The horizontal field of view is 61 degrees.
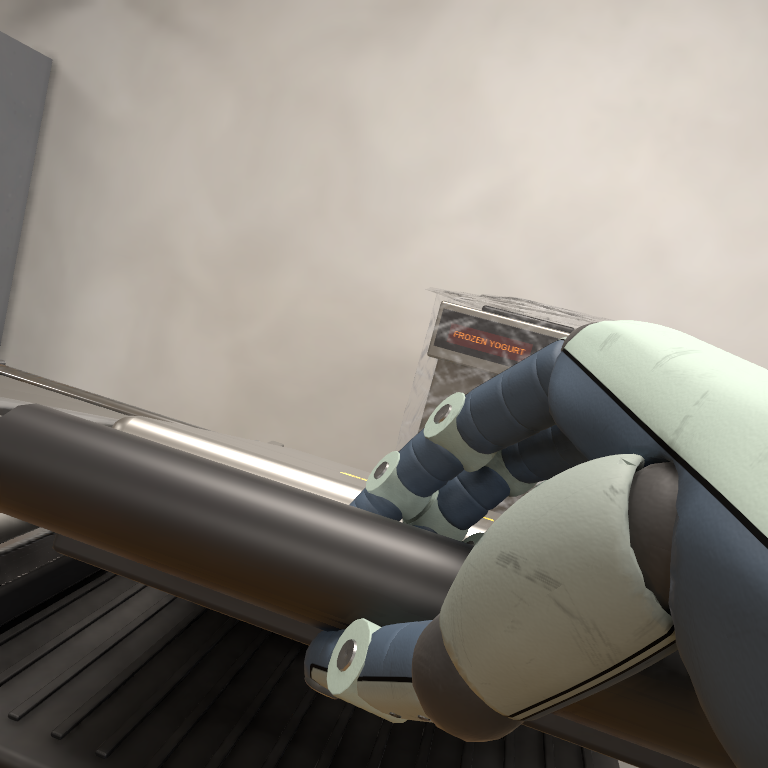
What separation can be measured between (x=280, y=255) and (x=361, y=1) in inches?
34.18

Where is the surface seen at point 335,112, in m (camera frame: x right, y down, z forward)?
(-0.163, -0.911, 2.188)

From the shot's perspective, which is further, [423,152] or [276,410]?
[276,410]

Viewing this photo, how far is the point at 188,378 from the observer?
2.408 m

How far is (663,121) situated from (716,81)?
0.552ft

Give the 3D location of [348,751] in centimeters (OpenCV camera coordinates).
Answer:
(-1.5, 15.6, 27.7)

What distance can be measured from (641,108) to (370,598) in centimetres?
211.5

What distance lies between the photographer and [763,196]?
6.008 ft

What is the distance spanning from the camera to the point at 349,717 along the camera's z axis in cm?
29.6

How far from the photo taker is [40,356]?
2603 millimetres

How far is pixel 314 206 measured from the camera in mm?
2228

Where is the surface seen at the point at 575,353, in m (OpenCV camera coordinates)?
(0.033, -0.005, 0.112)

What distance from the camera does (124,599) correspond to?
0.343 m

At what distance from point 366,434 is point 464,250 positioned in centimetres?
68.9

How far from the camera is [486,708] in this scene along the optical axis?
0.090 meters

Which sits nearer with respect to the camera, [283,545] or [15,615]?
[283,545]

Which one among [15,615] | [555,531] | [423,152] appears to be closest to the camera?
[555,531]

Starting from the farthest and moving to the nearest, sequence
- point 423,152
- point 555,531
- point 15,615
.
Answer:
point 423,152 → point 15,615 → point 555,531

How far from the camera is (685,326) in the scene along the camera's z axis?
190.7cm

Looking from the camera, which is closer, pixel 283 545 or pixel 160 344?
pixel 283 545

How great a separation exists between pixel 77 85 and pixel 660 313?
2.262 meters

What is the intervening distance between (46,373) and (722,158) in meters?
2.498

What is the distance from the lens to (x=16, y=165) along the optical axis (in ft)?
8.176
